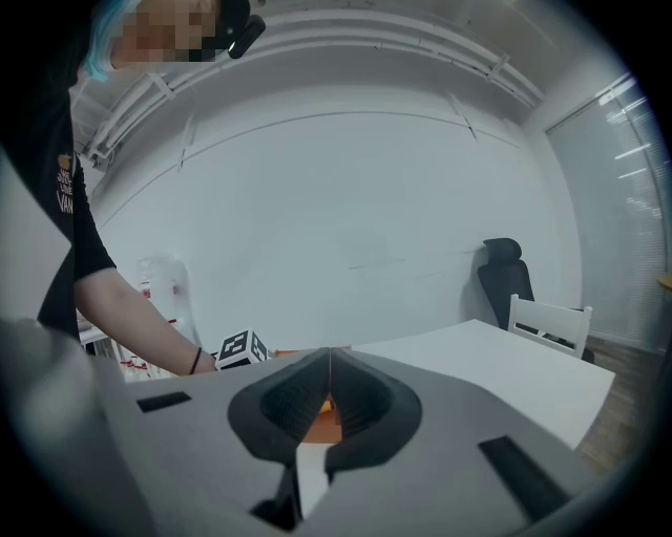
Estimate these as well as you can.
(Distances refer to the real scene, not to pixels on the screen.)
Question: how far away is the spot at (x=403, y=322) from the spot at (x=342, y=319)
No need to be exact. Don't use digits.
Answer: thirty-five centimetres

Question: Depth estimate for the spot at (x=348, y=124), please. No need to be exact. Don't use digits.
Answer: eighty-five centimetres

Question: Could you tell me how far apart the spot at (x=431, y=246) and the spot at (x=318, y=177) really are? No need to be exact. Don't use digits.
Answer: seventy-seven centimetres

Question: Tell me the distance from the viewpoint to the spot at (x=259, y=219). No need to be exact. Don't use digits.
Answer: eighty-four centimetres

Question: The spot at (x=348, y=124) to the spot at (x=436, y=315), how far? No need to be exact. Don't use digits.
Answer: one hundred thirty-six centimetres

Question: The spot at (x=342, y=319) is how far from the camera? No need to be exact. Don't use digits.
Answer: eighty-three centimetres

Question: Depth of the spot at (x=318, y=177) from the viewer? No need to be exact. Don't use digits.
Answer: eighty-four centimetres

